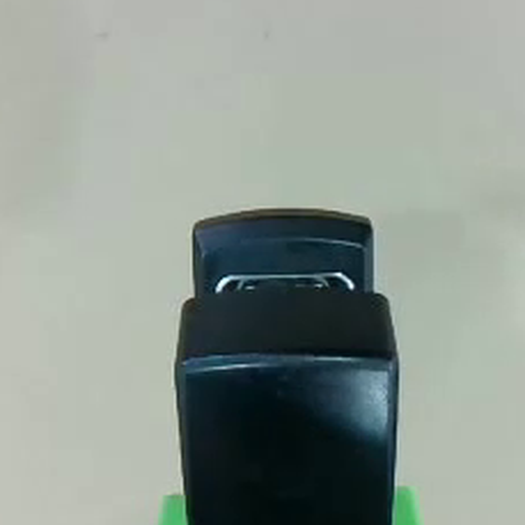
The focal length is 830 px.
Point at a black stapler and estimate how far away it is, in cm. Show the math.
Position in the image: (285, 432)
Endpoints: (183, 511), (392, 513)
Span in pixels = √((392 − 183)² + (513 − 511)²) = 209 px
Physical span ≈ 2.8 cm
Distance from the camera = focal length × physical span / span in pixels = 830 × 2.8 / 209 = 11.1 cm
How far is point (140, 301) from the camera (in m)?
0.32
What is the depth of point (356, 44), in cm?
28.9
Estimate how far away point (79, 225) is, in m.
0.31
